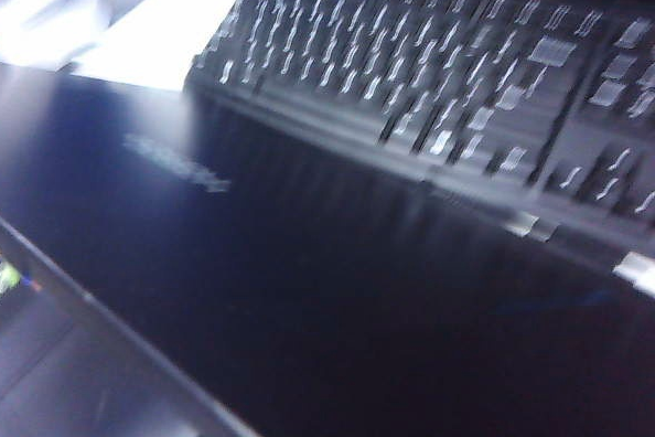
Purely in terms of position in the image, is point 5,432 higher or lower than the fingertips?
Lower
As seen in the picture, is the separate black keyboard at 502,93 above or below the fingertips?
Above
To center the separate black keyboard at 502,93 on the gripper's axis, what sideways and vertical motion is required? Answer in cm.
Right: 12.8 cm / down: 4.4 cm
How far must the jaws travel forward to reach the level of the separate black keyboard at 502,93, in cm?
24.2 cm
